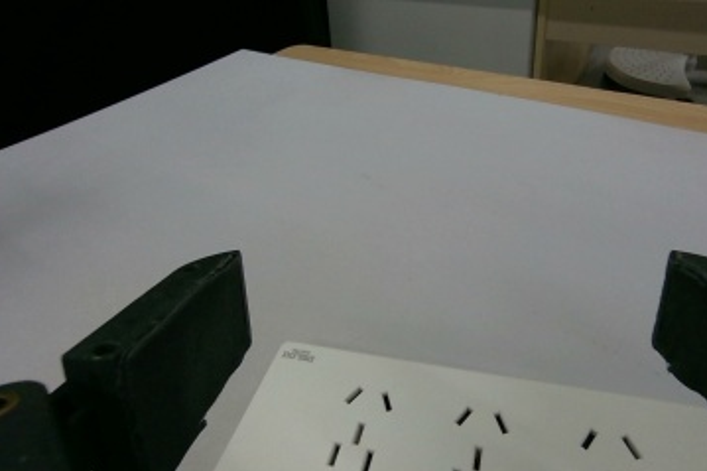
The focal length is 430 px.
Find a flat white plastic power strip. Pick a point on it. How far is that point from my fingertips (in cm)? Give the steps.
Where the fingertips would meet: pixel (444, 261), depth ≈ 11.2 cm
Flat white plastic power strip: pixel (487, 418), depth ≈ 15.7 cm
Forward = object depth − fingertip depth = 15.7 − 11.2 = 4.5 cm
Right of the fingertips ≈ 1.9 cm
Down from the fingertips ≈ 6.1 cm
Straight-line distance = √(forward² + right² + down²) = √(4.5² + 1.9² + 6.1²) = 7.8 cm
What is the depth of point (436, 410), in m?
0.16
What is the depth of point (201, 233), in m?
0.30
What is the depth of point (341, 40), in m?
1.73
